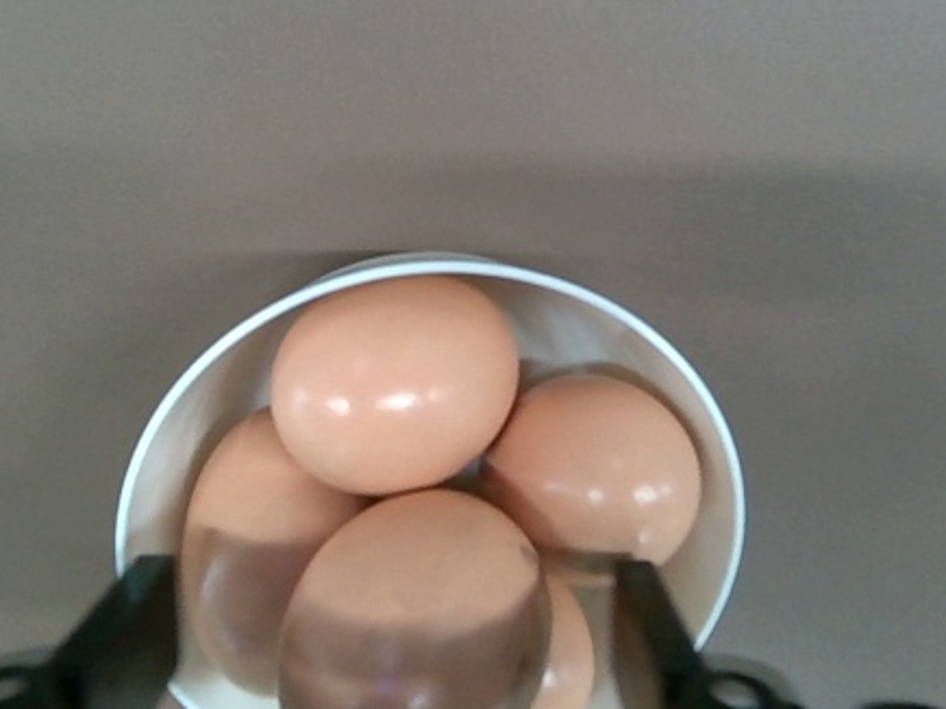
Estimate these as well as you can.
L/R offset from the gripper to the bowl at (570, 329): 3.3 centimeters right
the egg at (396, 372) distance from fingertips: 4.7 centimeters
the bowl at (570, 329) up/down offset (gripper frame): 4.9 centimeters up
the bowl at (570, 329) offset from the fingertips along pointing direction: 0.9 centimeters
